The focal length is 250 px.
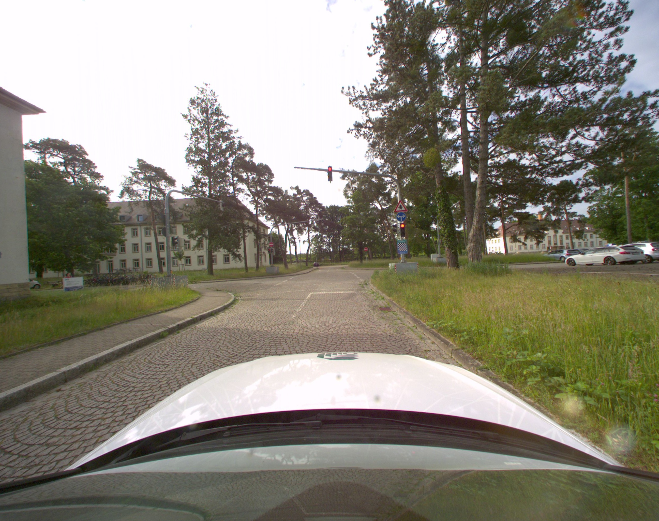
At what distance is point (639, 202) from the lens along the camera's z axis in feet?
188

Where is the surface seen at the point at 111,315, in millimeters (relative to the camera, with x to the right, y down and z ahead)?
(-6345, 1587, 7021)

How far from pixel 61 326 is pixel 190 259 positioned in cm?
5610

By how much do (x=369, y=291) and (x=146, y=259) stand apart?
61.9 m

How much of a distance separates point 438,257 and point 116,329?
115 ft

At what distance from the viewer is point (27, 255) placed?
605 inches

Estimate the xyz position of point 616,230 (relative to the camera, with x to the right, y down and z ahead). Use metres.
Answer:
(90.03, -8.85, 78.56)

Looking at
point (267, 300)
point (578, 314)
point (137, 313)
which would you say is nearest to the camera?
point (578, 314)

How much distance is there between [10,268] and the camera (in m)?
14.6

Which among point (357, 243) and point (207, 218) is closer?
point (207, 218)

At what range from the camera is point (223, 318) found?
7529 millimetres

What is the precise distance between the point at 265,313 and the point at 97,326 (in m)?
4.04

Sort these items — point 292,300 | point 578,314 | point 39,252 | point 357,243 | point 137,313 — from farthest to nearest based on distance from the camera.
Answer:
point 357,243 → point 39,252 → point 292,300 → point 137,313 → point 578,314

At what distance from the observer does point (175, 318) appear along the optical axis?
7185 millimetres

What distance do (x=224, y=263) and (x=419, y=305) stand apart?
55.9 meters

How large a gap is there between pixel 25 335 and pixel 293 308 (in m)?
5.90

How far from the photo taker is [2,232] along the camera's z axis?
563 inches

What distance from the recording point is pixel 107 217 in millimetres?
27328

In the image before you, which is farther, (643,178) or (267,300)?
(643,178)

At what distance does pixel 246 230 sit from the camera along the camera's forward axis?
32.4m

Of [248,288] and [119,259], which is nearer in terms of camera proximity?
[248,288]

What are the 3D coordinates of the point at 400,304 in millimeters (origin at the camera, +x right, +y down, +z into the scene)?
(2086, 1397, 7706)

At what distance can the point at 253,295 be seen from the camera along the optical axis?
43.3 feet
